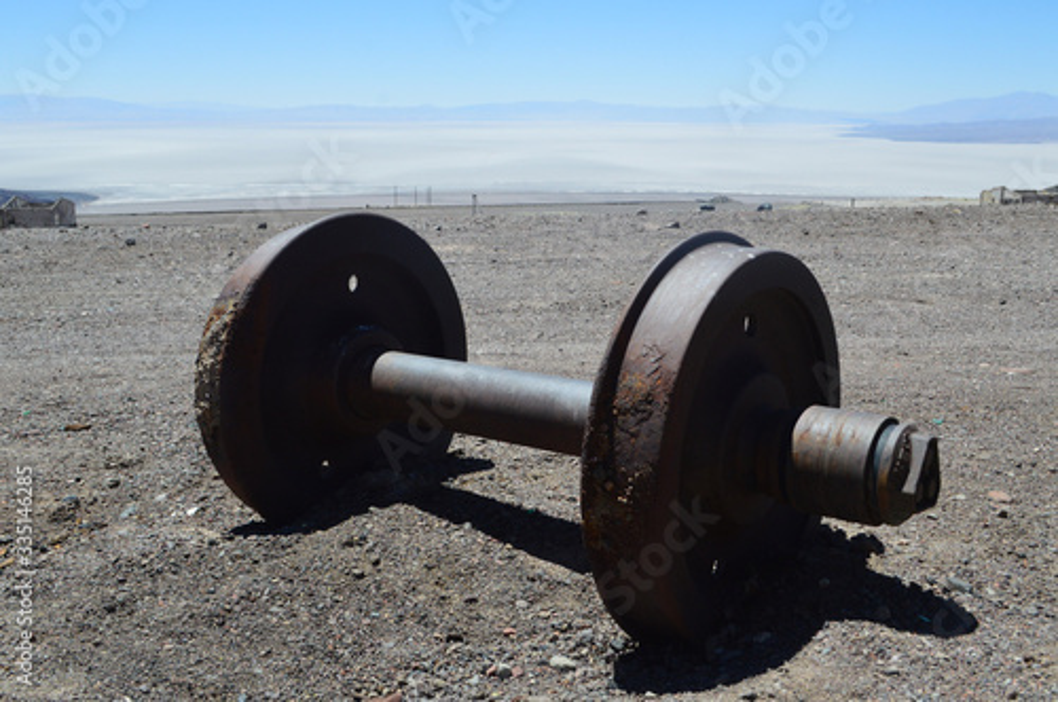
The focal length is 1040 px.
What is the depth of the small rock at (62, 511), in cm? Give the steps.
Opposite edges: (77, 496), (54, 522)
True size ≈ 16.1 cm
Apparent size = sqrt((77 - 54)^2 + (522 - 496)^2) = 35 px
Depth = focal length * true size / apparent size = 1040 * 16.1 / 35 = 478.4 cm
